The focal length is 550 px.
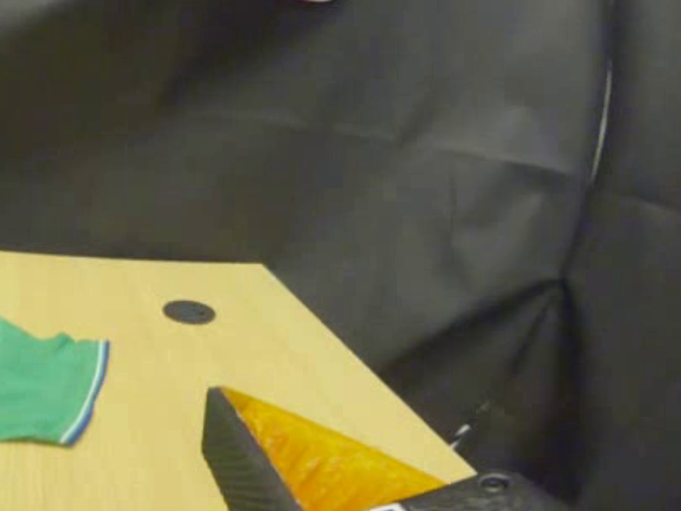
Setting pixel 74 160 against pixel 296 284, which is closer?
pixel 74 160

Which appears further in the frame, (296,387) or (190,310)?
(190,310)

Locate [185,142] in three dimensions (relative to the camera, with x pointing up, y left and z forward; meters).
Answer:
(0.156, 0.185, 0.621)

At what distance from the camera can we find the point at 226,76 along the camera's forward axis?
1.966ft

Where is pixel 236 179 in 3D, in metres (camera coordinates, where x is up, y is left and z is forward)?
(0.110, 0.132, 0.668)

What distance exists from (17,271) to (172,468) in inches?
13.67

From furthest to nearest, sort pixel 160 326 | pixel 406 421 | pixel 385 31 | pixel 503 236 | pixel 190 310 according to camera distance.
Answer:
pixel 503 236 > pixel 385 31 > pixel 190 310 > pixel 160 326 > pixel 406 421

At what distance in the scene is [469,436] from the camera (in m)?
0.83

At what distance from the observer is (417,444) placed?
0.42m

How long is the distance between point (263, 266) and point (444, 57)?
1.275 feet

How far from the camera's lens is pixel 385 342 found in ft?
2.42

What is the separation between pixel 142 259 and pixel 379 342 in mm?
348

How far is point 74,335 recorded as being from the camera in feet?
1.44

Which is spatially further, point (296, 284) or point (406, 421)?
point (296, 284)

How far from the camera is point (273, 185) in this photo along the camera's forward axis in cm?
68.8

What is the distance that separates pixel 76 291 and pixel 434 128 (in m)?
0.48

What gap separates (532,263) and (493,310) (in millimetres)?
85

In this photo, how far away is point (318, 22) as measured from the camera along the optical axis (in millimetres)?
602

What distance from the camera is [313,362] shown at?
514 mm

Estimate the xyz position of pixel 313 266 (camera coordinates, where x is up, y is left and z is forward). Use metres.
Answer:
(-0.016, 0.036, 0.728)

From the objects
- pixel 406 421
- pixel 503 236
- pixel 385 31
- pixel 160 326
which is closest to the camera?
pixel 406 421

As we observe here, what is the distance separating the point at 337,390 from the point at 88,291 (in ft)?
0.94

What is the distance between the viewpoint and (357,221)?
0.71 metres
